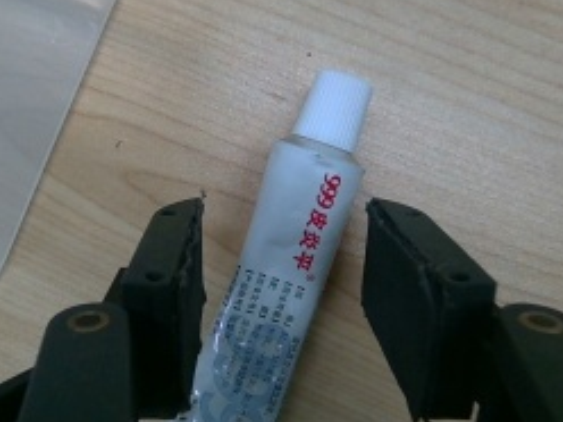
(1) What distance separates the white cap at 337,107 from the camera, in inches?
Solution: 4.4 inches
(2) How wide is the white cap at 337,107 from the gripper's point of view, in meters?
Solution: 0.013 meters
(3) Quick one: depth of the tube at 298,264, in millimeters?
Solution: 109 millimeters
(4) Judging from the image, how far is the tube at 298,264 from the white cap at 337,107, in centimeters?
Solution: 3.7 centimeters
